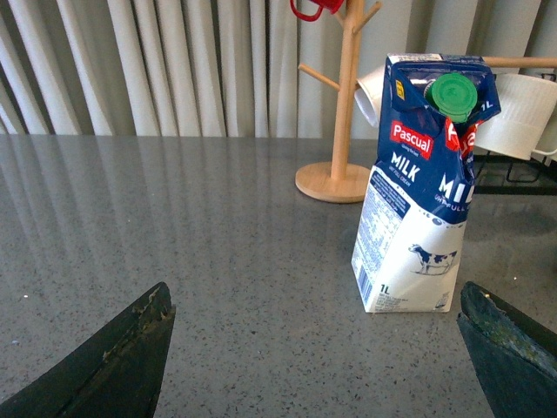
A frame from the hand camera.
Out of the green screw cap and the wooden stand seen at [337, 182], which is closer to the end effector?
green screw cap
sideways offset the carton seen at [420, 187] vs gripper
Measure in m. Number only. Positive means right.
0.091
how far forward must the claw go to be level with the carton
Measure in m. Number only.
0.142
